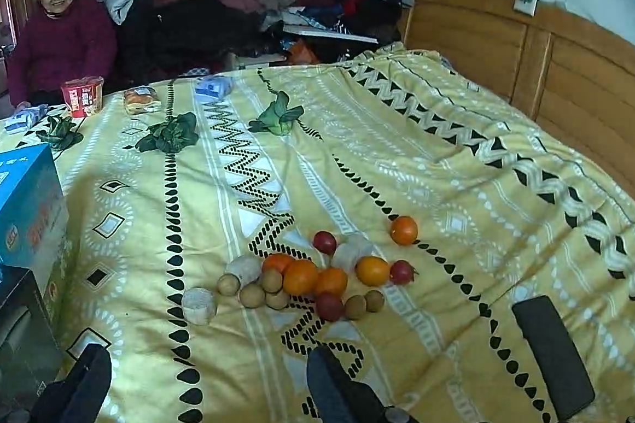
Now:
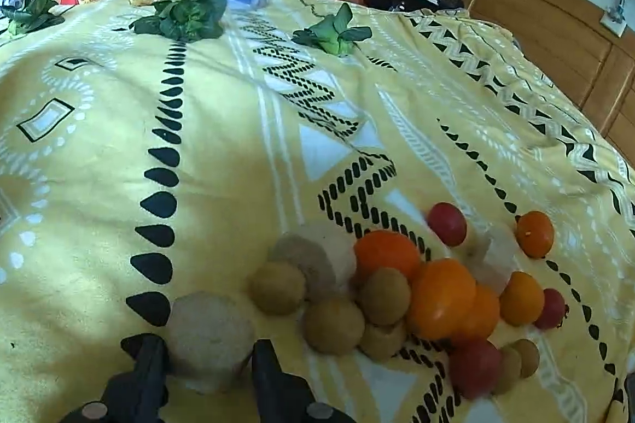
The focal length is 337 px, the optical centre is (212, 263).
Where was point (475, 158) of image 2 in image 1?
[369, 191]
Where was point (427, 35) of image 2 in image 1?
[363, 82]
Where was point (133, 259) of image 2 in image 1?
[168, 282]
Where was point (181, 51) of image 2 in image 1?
[173, 166]
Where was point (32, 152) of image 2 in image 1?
[109, 243]
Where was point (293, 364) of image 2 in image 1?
[235, 313]
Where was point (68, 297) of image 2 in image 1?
[144, 299]
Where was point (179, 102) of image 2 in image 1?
[177, 206]
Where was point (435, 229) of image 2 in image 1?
[316, 246]
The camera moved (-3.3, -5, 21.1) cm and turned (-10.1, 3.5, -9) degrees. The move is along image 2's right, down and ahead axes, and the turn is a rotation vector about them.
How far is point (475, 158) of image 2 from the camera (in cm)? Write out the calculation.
Match in image 1: (369, 191)
Lens distortion: too large to triangulate
Estimated depth ≈ 25.7 cm
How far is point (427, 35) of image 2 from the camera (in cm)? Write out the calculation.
Match in image 1: (363, 82)
Lens distortion: too large to triangulate
Estimated depth ≈ 57.4 cm
